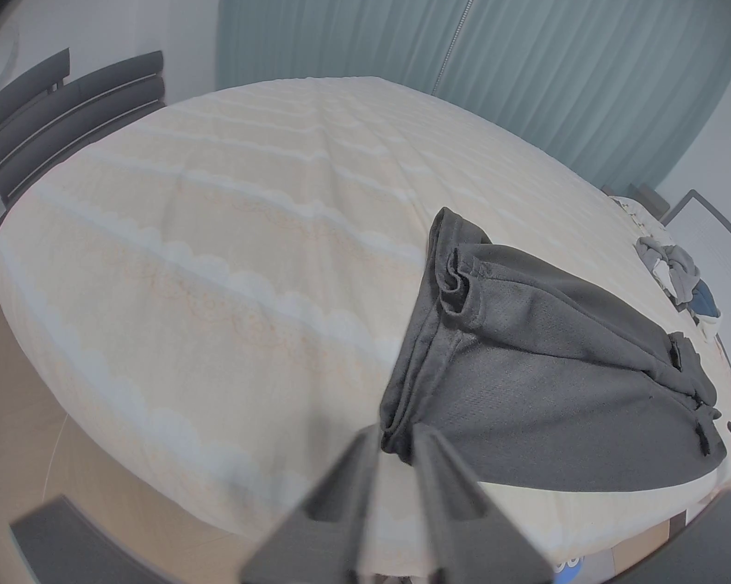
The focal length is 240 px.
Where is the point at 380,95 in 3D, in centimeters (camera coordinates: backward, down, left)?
(-58.4, -57.1, -2.9)

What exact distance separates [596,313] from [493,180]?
0.252 m

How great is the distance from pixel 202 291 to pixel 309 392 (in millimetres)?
76

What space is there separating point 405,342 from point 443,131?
506 millimetres

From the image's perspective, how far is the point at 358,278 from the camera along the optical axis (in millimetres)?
140

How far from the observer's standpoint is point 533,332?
11.6 centimetres

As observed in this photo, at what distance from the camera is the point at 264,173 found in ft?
0.621

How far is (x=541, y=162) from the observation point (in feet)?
2.030

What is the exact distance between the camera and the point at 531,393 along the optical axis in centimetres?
10.2

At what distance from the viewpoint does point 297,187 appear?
18.3 centimetres

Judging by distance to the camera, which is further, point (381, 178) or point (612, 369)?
point (381, 178)

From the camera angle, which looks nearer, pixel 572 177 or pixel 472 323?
pixel 472 323

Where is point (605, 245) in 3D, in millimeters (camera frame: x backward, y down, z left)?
(-324, -100, -457)

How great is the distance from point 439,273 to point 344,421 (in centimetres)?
9.0

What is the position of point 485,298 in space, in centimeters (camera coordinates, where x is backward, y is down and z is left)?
(-11.7, 0.3, -6.3)

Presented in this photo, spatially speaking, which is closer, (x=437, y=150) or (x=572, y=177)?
(x=437, y=150)

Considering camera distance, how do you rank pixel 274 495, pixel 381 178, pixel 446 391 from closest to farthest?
pixel 274 495 → pixel 446 391 → pixel 381 178

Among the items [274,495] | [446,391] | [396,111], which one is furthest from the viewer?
[396,111]

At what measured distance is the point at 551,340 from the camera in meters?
0.116

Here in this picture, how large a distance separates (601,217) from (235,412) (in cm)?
82.8

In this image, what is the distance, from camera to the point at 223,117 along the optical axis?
0.275 meters

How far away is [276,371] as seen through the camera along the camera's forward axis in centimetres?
9.7

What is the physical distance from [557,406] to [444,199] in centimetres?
20.5
